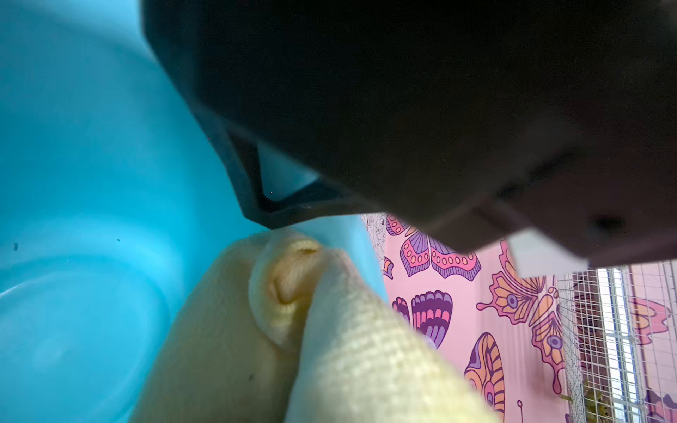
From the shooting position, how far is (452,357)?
0.52 metres

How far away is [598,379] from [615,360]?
38 millimetres

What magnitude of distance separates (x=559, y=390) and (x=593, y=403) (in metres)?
0.08

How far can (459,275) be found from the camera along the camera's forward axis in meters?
0.54

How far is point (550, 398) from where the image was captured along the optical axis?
427 mm

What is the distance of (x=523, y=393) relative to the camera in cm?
44.7

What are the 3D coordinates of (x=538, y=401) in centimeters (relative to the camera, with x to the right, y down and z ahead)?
(37.7, 33.1, 43.5)

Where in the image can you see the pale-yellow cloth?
(330, 366)

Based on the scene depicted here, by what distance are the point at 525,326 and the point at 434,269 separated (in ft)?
0.62

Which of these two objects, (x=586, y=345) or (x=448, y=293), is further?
(x=448, y=293)

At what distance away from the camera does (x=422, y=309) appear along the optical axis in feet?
1.87

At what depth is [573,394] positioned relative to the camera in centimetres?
36.7

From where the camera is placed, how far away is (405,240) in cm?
62.7

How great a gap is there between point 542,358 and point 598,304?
131mm

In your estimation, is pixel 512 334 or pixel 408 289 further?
pixel 408 289

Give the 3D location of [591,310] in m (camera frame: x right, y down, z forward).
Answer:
(0.447, 0.166, 0.410)

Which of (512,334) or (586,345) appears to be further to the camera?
(512,334)

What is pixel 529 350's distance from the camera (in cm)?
45.6
